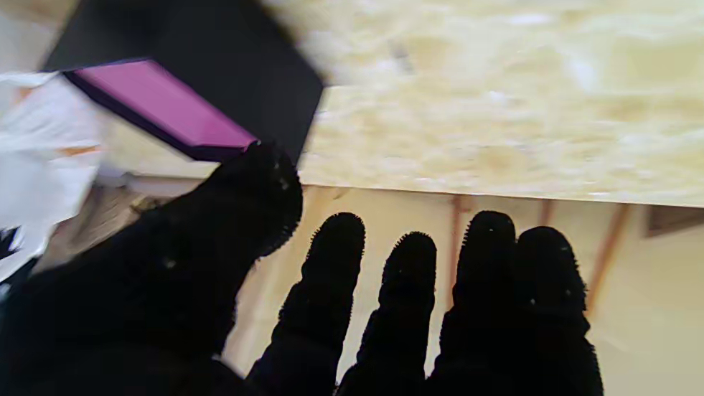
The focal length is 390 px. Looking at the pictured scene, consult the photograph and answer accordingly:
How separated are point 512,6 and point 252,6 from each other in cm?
14.7

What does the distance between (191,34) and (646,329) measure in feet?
1.304

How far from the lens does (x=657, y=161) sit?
286 mm

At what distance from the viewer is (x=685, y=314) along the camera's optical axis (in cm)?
30.8

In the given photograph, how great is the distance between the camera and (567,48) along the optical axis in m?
0.212

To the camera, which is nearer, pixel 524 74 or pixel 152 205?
pixel 524 74

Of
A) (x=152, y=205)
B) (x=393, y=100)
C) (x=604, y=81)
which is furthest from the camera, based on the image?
(x=152, y=205)

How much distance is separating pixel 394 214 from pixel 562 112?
280 mm

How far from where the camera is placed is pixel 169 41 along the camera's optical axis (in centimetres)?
19.9

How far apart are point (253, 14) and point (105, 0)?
88 millimetres

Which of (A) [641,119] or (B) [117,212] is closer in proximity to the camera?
(A) [641,119]

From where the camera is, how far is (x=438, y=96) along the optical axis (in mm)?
288

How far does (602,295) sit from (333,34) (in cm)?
32.7

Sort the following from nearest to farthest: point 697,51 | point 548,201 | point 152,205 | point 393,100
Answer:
point 697,51
point 393,100
point 548,201
point 152,205

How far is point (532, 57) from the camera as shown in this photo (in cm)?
22.6

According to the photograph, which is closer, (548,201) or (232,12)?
(232,12)

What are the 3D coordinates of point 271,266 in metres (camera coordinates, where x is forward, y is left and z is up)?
(0.590, 0.123, -0.105)

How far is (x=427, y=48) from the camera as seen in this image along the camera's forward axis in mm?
244

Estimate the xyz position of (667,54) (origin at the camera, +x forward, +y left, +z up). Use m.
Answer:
(0.198, -0.155, 0.070)

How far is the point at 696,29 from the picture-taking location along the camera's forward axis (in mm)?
181

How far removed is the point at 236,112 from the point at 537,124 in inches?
8.14

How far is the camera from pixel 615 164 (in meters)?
0.306

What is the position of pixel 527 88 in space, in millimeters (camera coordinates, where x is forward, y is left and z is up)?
(253, -110, 68)
